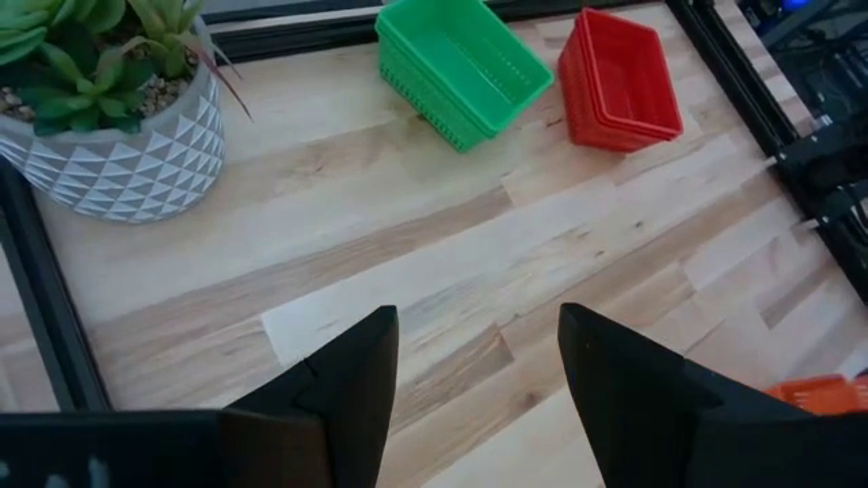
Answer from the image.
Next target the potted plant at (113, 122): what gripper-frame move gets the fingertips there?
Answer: 18.7 centimetres left, 3.9 centimetres up and 14.7 centimetres forward
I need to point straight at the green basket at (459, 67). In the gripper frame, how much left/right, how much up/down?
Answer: 1.2 centimetres right and 7.9 centimetres up
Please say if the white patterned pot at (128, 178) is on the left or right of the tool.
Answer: left
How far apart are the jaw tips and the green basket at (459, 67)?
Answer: 43.9 centimetres
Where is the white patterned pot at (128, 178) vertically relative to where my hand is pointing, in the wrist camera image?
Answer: 0.5 centimetres up
